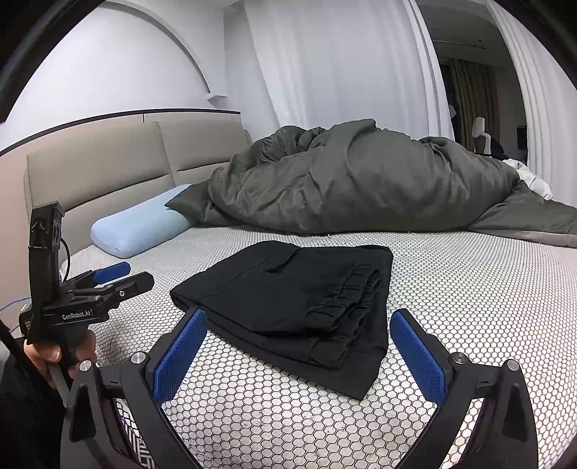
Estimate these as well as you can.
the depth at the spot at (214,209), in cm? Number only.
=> 81.6
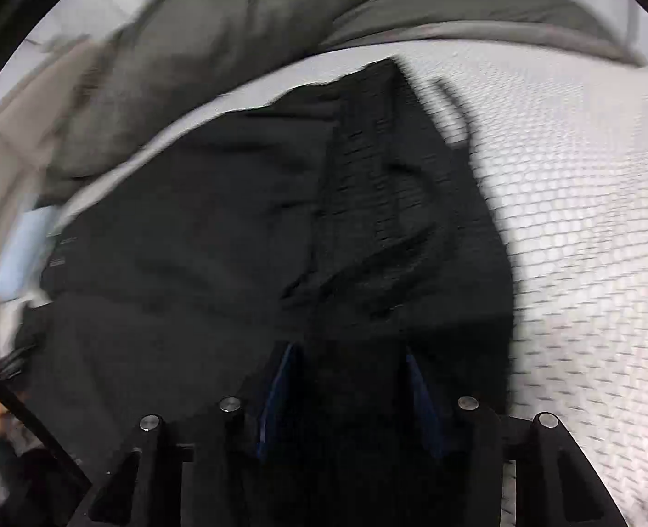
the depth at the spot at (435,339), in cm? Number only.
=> 11.8
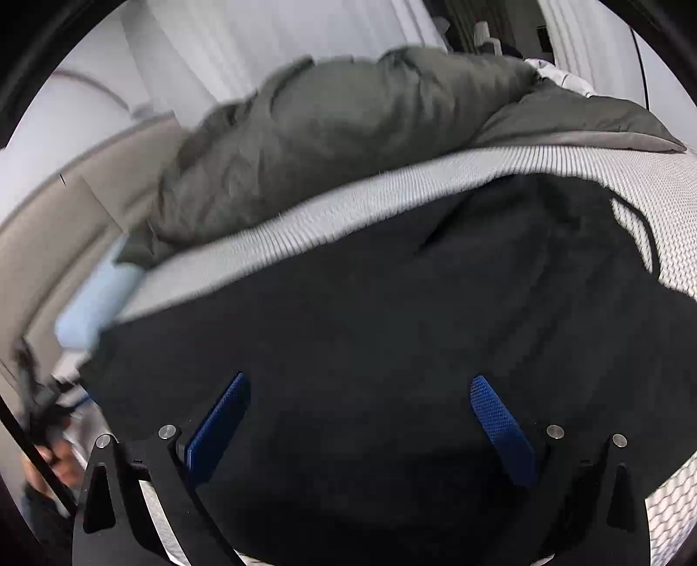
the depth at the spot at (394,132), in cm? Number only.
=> 42.0
